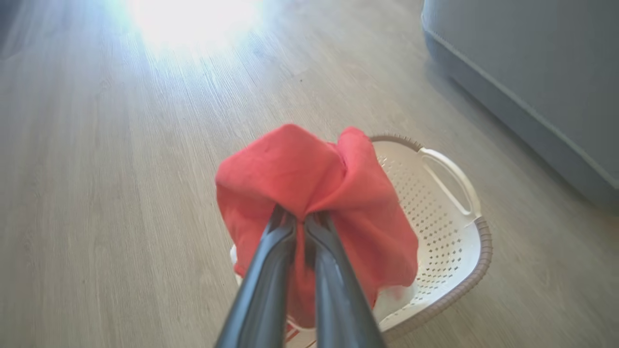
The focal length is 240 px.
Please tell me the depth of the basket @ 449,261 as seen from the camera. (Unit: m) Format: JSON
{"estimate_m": 0.322}
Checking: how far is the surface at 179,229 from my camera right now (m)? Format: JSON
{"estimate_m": 0.512}
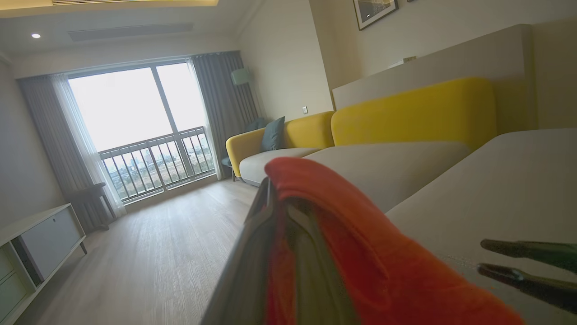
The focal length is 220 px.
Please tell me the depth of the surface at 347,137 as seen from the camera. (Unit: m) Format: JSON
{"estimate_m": 1.953}
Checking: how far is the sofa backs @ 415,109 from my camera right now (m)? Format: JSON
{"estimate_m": 1.372}
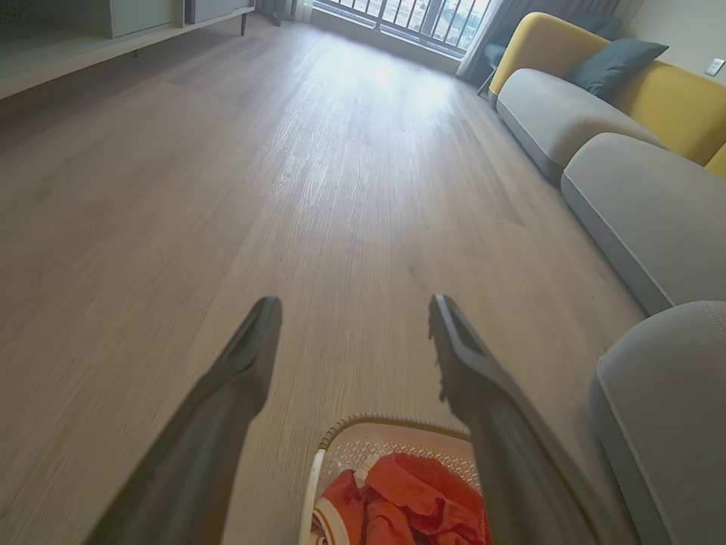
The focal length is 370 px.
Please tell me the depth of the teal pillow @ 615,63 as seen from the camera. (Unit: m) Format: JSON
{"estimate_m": 2.126}
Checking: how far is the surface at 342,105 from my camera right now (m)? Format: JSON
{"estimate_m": 1.812}
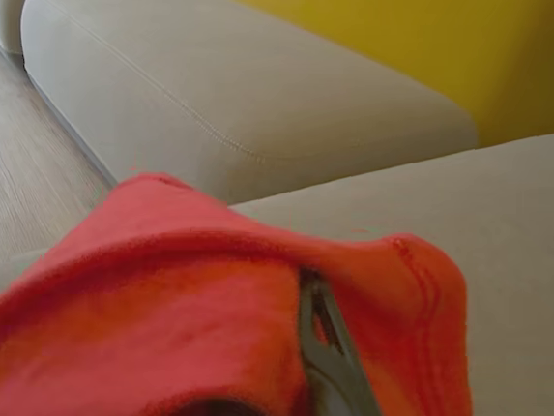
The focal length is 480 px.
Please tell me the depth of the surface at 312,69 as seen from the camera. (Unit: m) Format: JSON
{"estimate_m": 0.829}
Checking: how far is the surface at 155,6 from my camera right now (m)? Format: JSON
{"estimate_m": 1.068}
